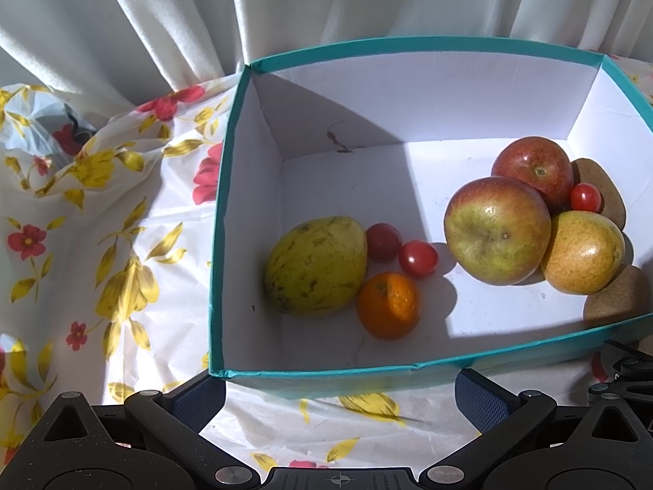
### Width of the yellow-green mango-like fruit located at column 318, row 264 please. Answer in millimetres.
61 mm

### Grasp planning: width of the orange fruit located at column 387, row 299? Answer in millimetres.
39 mm

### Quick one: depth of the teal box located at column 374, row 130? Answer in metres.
0.281 m

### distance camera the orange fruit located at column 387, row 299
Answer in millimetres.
209 mm

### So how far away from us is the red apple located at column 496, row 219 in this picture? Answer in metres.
0.189 m

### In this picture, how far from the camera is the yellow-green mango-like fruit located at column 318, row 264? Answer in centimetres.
20.1 cm

